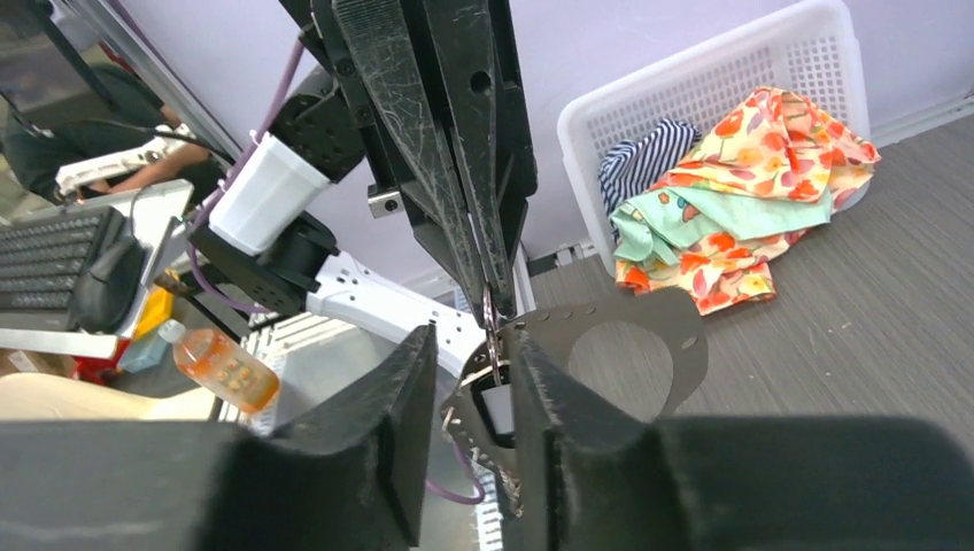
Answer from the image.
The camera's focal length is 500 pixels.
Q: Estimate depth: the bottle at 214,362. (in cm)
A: The bottle at 214,362 lies at roughly 74.1 cm from the camera.
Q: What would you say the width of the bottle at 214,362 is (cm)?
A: In reality, the bottle at 214,362 is 7.5 cm wide.
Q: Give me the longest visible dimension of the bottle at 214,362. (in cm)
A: The actual length of the bottle at 214,362 is close to 20.5 cm.
